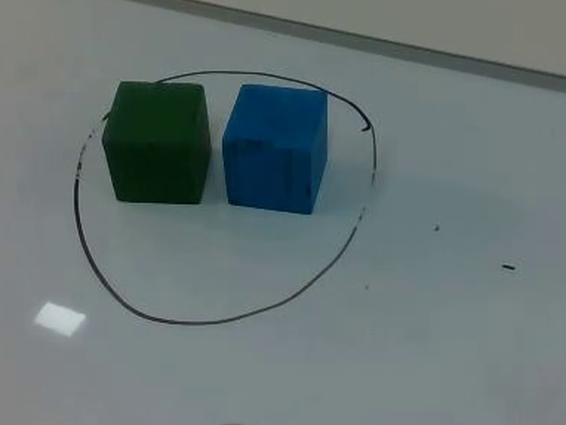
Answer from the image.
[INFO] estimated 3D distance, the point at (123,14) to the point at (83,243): 0.220m
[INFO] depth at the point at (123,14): 0.649m
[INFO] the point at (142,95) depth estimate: 0.500m
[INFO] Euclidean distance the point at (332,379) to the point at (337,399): 0.011m
